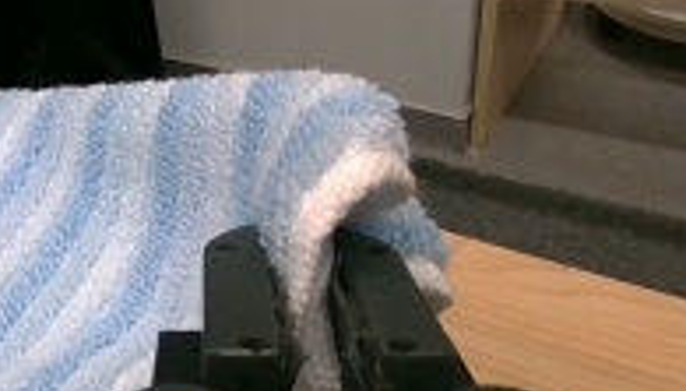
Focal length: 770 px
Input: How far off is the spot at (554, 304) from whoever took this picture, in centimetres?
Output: roughly 41.8 centimetres
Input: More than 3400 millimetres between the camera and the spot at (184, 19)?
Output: no
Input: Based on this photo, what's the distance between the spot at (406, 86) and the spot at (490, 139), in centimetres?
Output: roughly 19.8 centimetres
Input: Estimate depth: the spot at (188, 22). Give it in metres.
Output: roughly 1.611 metres
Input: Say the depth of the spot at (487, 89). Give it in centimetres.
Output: roughly 147.5 centimetres
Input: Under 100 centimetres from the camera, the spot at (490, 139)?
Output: no
